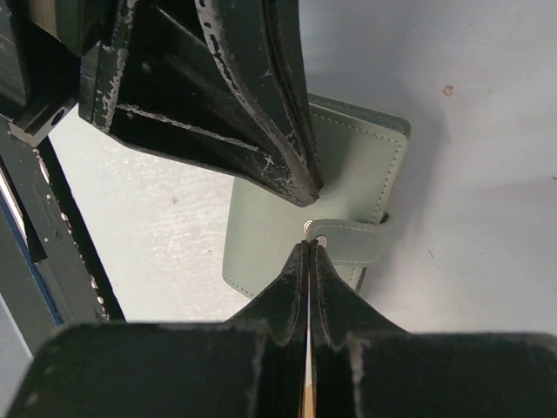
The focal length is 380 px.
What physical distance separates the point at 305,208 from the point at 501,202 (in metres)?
0.085

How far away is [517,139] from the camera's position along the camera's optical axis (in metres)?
0.142

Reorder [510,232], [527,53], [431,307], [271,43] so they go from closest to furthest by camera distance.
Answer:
[271,43] → [527,53] → [510,232] → [431,307]

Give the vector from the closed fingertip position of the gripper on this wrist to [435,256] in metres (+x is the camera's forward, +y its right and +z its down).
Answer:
(0.022, 0.062, 0.006)

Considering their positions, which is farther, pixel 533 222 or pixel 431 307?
pixel 431 307

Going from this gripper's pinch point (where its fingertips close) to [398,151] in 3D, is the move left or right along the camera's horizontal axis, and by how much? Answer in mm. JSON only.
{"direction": "right", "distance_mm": 33}

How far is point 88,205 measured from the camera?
10.53 inches

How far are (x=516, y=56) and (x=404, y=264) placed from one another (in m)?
0.101

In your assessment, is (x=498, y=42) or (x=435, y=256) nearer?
(x=498, y=42)

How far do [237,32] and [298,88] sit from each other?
3.8 cm

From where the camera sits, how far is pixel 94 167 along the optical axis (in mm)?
253

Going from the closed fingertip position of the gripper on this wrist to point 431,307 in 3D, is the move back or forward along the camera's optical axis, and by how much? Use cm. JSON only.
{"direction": "forward", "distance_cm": 3.1}

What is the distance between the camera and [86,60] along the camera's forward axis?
9.6 cm

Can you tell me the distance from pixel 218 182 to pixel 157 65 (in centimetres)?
10.4

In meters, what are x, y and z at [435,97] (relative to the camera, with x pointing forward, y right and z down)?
(0.151, 0.066, -0.047)

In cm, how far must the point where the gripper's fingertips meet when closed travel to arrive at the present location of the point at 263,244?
4.3

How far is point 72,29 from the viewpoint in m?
0.077

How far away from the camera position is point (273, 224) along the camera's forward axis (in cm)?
18.1

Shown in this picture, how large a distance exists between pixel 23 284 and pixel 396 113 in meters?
0.325

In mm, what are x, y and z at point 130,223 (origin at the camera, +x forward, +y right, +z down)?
(256, -97, 9)

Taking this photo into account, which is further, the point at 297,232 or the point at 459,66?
the point at 297,232

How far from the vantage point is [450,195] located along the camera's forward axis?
0.524 ft

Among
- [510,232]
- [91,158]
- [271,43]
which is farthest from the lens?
[91,158]

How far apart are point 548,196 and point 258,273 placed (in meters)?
0.135

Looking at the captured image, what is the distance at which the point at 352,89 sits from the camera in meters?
0.165

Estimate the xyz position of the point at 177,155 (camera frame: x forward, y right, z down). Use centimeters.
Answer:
(13.9, -3.6, -1.9)

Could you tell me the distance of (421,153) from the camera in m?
0.160
